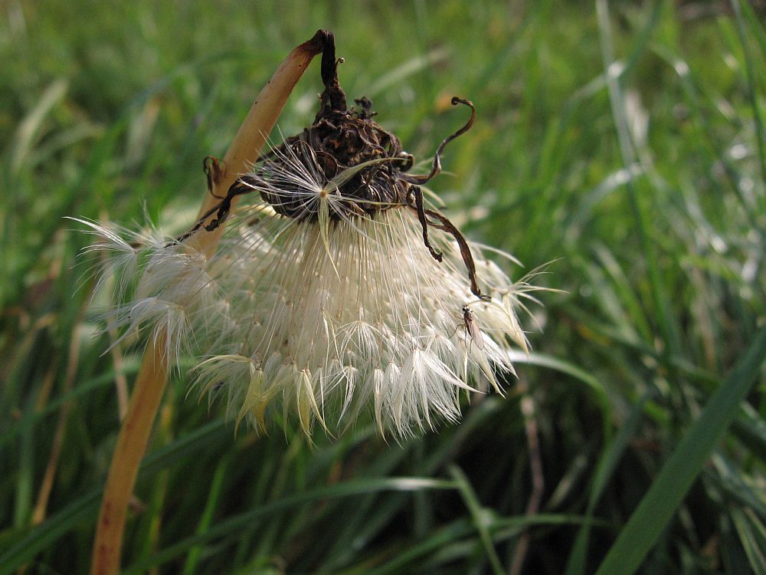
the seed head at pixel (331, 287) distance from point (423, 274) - 0.009 meters.
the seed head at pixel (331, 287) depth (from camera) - 0.081 meters.
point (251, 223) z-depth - 0.087 meters.
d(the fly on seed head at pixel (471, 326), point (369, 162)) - 0.017 meters.
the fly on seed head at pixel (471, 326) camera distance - 0.082 meters.
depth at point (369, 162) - 0.075 meters.
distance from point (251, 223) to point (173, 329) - 0.013 meters.
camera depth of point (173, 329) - 0.079 meters.
